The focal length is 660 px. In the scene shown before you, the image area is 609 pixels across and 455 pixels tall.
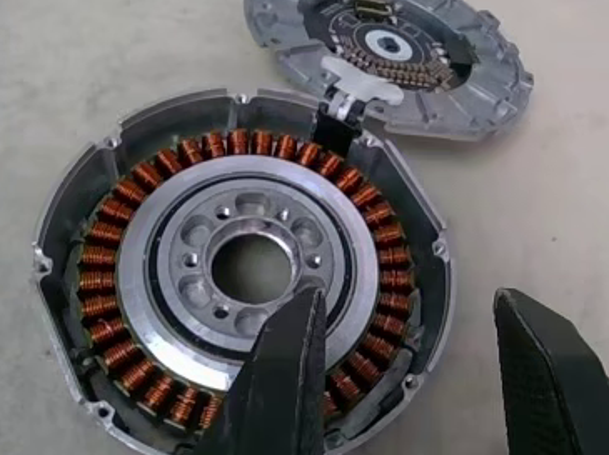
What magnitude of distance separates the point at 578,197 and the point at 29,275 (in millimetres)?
138

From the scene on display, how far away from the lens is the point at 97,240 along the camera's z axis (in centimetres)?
12.9

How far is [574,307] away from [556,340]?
0.276 feet

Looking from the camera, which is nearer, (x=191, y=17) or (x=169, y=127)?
(x=169, y=127)

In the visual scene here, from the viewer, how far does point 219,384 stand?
117 mm

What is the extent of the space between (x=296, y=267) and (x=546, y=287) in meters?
0.067

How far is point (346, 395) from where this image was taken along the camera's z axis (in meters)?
0.121

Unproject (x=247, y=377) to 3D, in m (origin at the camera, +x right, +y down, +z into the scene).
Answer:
(-0.006, 0.017, 0.075)

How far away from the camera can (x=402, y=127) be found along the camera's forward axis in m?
0.148

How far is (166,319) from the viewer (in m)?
0.121

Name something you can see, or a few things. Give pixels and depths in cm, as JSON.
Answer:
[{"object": "motor housing", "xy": [247, 274], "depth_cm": 13.5}, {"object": "lid", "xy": [386, 42], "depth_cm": 17.5}]

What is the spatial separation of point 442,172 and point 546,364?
101 mm

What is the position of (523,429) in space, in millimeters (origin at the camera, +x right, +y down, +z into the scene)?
(28, 26, 83)

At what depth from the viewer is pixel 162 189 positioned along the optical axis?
13.4 cm

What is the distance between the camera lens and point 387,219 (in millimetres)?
141

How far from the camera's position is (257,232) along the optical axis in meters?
0.135

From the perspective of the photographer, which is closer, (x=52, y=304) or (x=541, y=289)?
(x=52, y=304)
